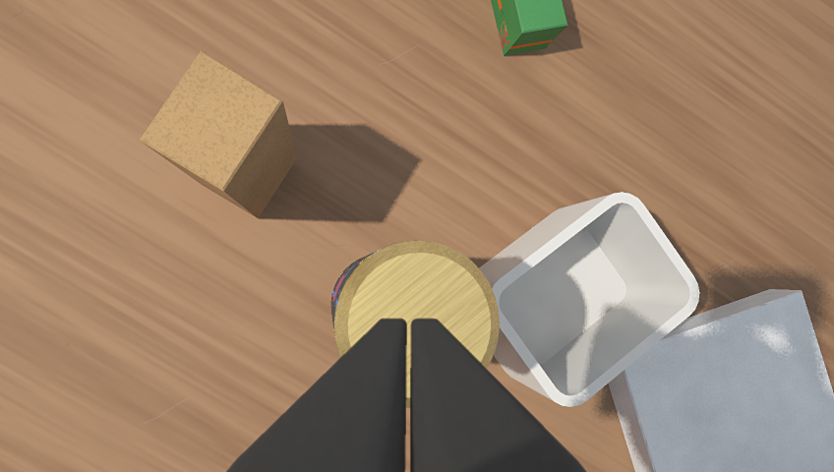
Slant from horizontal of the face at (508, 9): 90°
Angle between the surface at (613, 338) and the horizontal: 90°
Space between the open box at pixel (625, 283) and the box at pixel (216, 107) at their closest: 109 millimeters
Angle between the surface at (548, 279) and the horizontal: 0°
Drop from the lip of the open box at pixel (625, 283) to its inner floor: 59 millimeters
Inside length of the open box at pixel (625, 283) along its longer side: 79 millimeters
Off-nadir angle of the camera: 9°
